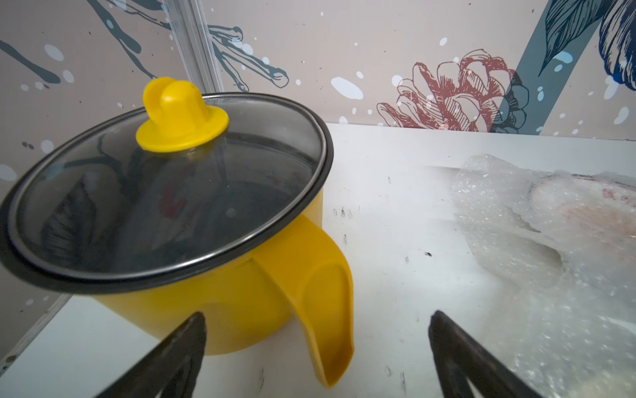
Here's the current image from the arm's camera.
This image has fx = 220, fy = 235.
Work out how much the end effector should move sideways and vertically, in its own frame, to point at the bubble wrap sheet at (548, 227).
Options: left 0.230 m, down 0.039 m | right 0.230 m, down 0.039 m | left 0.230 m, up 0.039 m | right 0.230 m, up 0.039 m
right 0.230 m, down 0.039 m
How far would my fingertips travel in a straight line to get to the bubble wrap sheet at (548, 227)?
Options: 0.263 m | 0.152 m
0.263 m
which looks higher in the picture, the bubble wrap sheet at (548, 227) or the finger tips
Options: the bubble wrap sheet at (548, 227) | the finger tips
the bubble wrap sheet at (548, 227)
